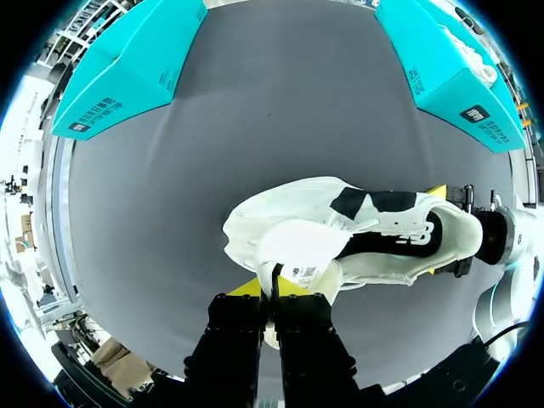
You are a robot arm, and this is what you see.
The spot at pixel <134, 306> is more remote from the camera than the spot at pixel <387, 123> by 3 in.
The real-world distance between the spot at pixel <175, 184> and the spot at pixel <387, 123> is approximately 12 in.
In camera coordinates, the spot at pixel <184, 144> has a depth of 9 in.
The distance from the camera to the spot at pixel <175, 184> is 9 in.
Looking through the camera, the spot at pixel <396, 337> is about 8 in away.
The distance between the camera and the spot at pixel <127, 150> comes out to 9 in.
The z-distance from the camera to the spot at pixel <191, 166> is 9 in.
